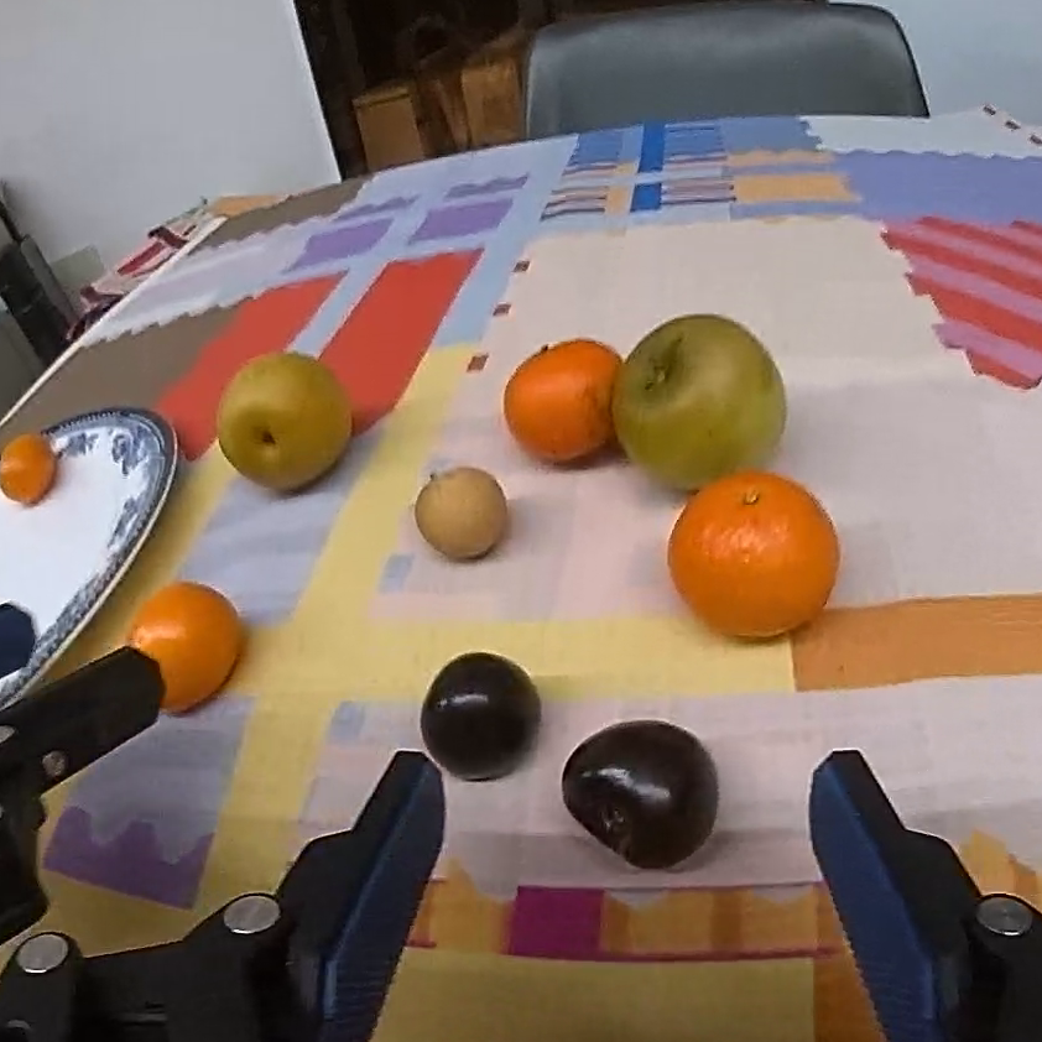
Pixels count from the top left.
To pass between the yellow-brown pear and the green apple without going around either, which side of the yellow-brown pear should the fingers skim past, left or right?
right
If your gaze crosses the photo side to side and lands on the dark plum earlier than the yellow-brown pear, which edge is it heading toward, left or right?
left
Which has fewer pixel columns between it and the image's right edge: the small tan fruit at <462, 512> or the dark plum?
the dark plum
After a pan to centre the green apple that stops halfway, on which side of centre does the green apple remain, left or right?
right
